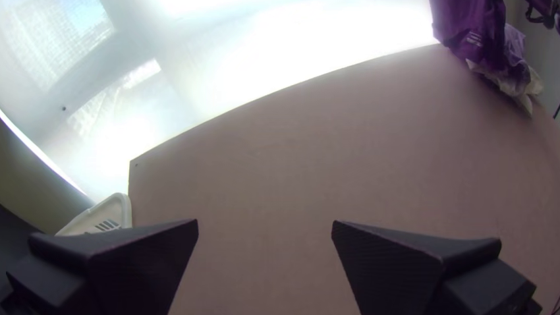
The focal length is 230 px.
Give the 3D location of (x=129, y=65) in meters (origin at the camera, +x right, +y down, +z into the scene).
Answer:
(-0.367, -0.235, 0.440)

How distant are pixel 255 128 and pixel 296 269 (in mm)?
275

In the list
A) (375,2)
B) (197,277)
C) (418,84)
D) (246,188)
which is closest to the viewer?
(197,277)

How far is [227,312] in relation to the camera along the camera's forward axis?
0.251 meters

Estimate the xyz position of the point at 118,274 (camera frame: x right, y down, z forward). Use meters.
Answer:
(-0.044, 0.032, 0.045)

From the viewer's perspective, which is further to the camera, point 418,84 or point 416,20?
point 416,20

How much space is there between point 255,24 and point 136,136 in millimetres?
467

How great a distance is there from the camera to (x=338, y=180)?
0.344 meters

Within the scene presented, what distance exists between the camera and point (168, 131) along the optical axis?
0.619 m

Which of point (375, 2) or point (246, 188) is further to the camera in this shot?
point (375, 2)

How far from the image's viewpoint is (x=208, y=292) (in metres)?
0.271

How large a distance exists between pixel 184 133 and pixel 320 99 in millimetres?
305

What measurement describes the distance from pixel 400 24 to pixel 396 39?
0.065 m

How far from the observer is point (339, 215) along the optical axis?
1.016ft

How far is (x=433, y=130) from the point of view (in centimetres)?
36.1

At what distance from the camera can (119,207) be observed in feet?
1.264

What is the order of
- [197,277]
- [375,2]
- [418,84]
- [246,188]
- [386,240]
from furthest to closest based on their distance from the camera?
[375,2] > [418,84] > [246,188] > [197,277] > [386,240]

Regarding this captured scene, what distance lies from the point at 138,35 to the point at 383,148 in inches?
22.60

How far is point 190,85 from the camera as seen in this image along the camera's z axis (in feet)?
1.813

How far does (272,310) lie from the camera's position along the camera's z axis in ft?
0.810

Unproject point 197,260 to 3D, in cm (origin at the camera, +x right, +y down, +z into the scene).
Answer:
(-12.4, 15.6, 30.3)

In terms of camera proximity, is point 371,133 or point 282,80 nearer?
point 371,133
